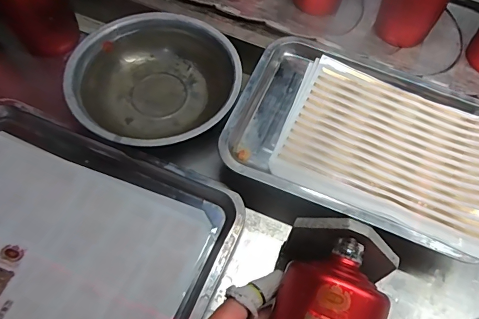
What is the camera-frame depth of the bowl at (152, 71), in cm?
48.3
